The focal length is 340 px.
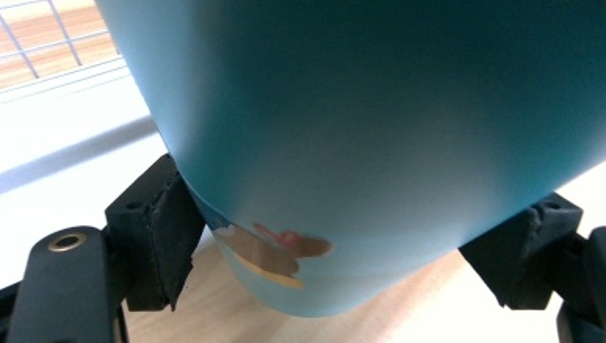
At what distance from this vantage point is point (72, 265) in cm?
6.2

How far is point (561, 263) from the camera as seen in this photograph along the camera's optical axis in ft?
0.247

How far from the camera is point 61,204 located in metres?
0.175

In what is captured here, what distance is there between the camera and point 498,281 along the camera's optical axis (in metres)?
0.086

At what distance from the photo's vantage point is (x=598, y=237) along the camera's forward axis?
0.226 feet

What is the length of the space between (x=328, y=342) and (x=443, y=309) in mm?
65

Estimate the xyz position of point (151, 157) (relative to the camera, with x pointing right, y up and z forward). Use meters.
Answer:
(-0.089, 0.008, 0.199)

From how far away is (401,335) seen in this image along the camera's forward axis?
0.542 feet

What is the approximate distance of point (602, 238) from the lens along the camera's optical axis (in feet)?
0.225

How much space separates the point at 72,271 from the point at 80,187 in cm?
14.5

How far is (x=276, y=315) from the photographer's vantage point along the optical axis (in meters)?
0.163

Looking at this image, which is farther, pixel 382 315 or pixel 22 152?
pixel 22 152

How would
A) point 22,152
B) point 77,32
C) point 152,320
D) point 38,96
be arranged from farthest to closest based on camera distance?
point 77,32, point 38,96, point 22,152, point 152,320

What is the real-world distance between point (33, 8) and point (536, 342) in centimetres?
42.6

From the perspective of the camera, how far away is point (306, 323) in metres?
0.163

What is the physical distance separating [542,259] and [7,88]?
0.290 m

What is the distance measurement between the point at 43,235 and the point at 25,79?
135 millimetres

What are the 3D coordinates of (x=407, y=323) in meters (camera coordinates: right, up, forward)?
(0.053, -0.076, 0.170)

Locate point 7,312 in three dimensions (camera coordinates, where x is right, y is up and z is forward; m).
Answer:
(-0.057, -0.027, 0.064)

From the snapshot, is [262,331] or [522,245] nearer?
[522,245]

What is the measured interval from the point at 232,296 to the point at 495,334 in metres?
0.135

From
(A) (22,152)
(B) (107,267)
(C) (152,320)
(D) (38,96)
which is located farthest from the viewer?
(D) (38,96)

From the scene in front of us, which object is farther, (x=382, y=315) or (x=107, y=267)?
(x=382, y=315)
